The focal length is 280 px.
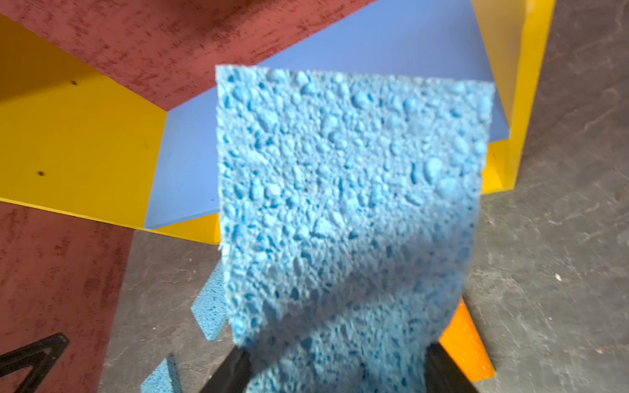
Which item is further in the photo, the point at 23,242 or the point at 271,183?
the point at 23,242

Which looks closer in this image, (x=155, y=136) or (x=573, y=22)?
(x=573, y=22)

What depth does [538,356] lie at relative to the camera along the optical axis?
266 mm

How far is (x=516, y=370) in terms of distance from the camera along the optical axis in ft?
0.898

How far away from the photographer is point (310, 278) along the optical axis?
0.077 metres

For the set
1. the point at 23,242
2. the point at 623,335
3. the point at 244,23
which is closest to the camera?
the point at 623,335

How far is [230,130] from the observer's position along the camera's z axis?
7.2cm

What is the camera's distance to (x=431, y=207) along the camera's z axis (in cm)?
7.4

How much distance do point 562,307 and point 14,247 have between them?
35.87 inches

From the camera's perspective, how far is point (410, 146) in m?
0.071

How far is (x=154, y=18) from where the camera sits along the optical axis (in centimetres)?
54.2

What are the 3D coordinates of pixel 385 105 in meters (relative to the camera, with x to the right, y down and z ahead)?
(0.018, -0.022, 0.070)

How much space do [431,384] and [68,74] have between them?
526 mm

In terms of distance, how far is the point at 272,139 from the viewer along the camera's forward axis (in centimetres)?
7.2

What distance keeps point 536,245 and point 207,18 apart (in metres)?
0.630

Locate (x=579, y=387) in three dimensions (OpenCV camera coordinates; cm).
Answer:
(24.8, 16.7, 24.6)

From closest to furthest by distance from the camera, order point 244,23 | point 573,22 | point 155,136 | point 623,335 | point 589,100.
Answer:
point 623,335 → point 589,100 → point 573,22 → point 155,136 → point 244,23

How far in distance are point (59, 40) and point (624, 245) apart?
960 millimetres

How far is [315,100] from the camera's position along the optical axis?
0.070 meters

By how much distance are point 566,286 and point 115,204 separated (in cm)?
56.8

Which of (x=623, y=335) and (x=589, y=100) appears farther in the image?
(x=589, y=100)

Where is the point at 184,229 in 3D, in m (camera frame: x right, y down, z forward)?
(-0.224, 0.053, 0.501)

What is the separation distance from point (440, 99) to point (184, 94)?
0.795m
